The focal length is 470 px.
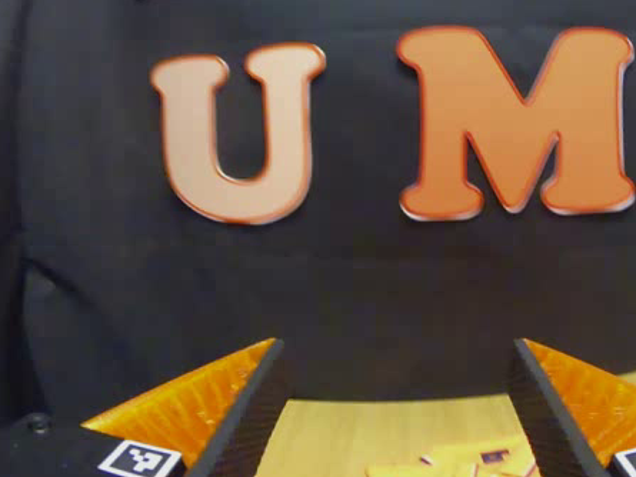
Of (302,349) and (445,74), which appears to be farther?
(302,349)

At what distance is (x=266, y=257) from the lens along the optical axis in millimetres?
743

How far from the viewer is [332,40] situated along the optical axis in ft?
2.110

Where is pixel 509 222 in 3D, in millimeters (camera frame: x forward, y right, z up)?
(664, 294, 22)

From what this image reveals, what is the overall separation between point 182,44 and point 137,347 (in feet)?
1.975

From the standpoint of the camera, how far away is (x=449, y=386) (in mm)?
752

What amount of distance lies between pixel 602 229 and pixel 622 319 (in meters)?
0.202

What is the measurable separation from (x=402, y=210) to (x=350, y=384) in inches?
14.45

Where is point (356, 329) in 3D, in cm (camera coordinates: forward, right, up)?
(74.9, 5.9, -17.3)

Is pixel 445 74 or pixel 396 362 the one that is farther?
pixel 396 362

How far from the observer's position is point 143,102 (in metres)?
0.720

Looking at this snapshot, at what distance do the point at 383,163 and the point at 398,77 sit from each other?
15.1 cm

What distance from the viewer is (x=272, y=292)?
0.757m

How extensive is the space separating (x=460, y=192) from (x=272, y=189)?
0.291 m

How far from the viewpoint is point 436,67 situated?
61.8cm

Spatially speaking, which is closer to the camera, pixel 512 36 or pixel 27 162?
pixel 512 36

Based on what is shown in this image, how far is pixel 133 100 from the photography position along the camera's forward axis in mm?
723

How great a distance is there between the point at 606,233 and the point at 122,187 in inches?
32.40

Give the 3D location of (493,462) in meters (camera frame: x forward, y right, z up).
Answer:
(0.549, 0.224, -0.377)

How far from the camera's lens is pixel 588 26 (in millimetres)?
561

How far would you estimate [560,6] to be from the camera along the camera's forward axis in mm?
562
